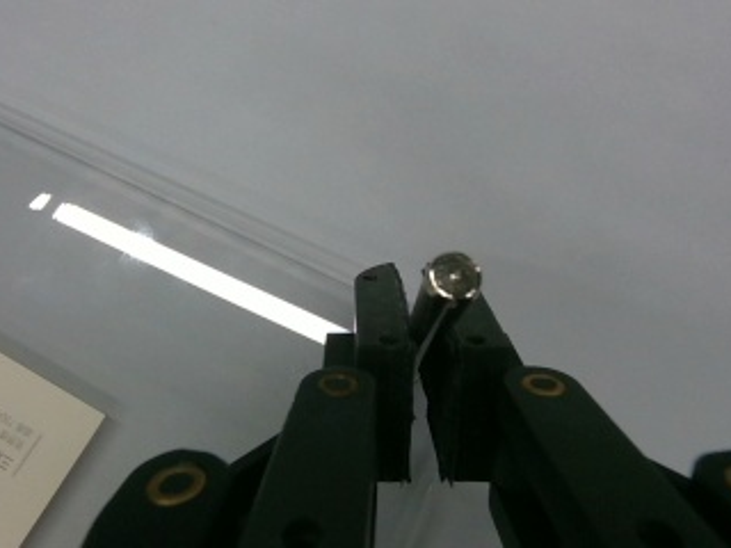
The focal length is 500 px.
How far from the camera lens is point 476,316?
0.274ft

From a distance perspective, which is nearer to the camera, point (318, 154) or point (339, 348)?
point (339, 348)

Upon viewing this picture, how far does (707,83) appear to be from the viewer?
0.477ft

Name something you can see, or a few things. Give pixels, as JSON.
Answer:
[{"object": "matching stud", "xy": [451, 275]}]

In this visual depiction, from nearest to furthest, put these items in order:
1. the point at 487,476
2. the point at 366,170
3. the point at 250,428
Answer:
1. the point at 487,476
2. the point at 250,428
3. the point at 366,170

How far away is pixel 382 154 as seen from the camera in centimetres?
13.6

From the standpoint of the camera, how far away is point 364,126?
5.48 inches

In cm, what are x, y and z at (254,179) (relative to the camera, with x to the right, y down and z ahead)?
(-3.0, -2.6, 13.4)

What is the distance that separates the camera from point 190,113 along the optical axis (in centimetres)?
14.0

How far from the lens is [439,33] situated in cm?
15.0

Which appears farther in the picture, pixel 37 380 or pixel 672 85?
pixel 672 85

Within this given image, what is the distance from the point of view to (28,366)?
0.116 meters

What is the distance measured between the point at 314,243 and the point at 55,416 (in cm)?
7.1

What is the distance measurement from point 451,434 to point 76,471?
0.280 ft

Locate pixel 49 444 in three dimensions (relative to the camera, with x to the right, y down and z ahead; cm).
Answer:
(-6.9, 3.7, 10.8)

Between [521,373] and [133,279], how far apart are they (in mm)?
97

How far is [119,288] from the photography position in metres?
0.123
